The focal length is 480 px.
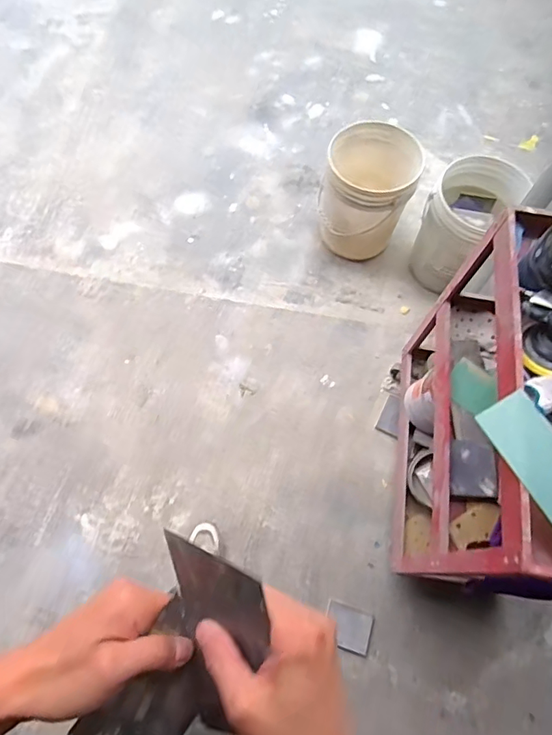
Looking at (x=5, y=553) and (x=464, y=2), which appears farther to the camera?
(x=464, y=2)

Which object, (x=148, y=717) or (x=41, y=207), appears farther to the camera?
(x=41, y=207)

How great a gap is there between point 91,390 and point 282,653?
136.2 cm

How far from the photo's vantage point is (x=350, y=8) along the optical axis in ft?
7.104

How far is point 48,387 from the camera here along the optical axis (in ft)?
4.948

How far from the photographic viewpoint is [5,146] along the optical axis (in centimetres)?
186.7

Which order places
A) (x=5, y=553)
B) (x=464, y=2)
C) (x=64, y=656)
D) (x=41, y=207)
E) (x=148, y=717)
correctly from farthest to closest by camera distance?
1. (x=464, y=2)
2. (x=41, y=207)
3. (x=5, y=553)
4. (x=148, y=717)
5. (x=64, y=656)

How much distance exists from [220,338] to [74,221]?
0.742 m

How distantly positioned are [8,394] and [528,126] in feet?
7.237

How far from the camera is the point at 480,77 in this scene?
203.1cm

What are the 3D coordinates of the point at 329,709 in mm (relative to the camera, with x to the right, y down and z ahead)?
(31, 200, 279)

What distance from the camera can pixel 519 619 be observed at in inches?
49.26

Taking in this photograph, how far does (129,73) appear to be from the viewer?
201.0cm

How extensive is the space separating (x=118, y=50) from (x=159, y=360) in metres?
1.465

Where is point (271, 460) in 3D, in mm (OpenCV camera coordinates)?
(-15, 278, 1432)

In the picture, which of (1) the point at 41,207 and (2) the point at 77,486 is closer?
(2) the point at 77,486

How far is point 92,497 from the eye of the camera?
1.373 metres

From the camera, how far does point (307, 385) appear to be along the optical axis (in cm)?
151.4

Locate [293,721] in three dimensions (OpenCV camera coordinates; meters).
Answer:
(0.010, 0.200, 0.270)

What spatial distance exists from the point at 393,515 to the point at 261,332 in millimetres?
692

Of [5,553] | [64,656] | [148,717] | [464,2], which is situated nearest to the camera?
[64,656]

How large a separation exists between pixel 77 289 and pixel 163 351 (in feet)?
1.301

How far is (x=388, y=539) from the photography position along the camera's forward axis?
1311 millimetres
